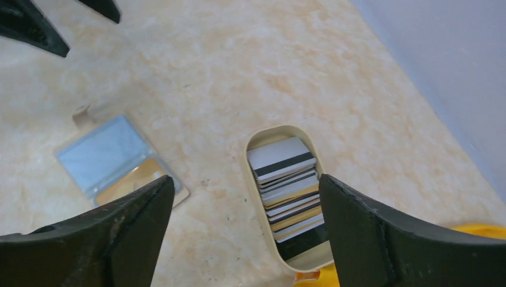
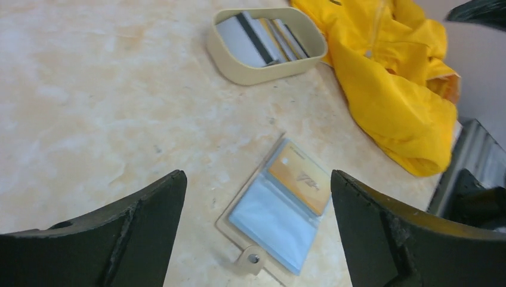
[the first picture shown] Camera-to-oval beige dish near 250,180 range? 13.4 inches.
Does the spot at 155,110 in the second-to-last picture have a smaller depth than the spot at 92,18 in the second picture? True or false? False.
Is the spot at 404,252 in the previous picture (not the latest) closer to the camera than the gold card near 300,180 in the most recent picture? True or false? True.
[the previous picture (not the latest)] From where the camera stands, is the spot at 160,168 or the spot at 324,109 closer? The spot at 160,168.
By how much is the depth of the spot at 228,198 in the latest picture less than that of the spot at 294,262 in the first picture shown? 1.8 inches.
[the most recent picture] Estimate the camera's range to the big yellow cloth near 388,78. 15.3 inches.
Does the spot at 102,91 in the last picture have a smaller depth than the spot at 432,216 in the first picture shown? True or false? True.
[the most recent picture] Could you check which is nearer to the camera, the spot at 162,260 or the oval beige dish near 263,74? The spot at 162,260.
